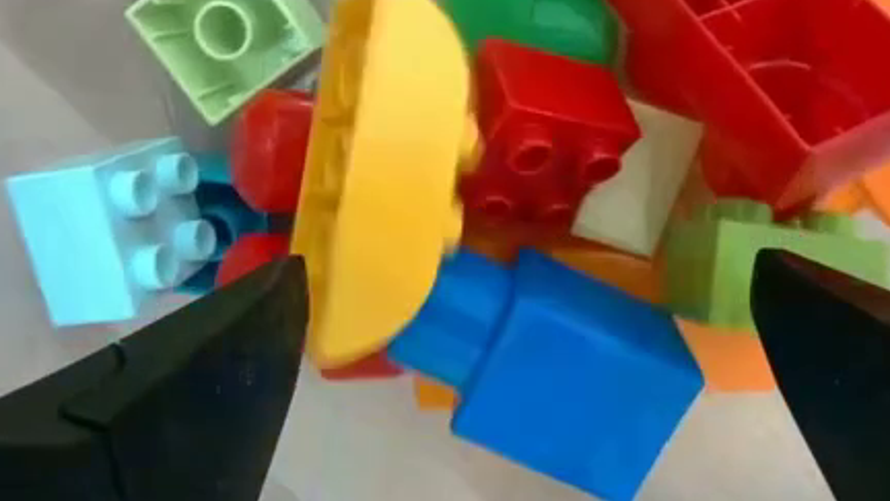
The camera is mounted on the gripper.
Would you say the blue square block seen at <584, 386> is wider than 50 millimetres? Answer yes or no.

no

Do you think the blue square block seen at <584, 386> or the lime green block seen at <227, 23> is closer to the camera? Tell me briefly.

The closer one is the blue square block.

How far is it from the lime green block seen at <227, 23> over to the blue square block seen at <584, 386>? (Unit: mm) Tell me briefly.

It comes to 111 millimetres.

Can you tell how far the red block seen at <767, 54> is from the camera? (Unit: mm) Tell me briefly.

Its depth is about 123 millimetres.

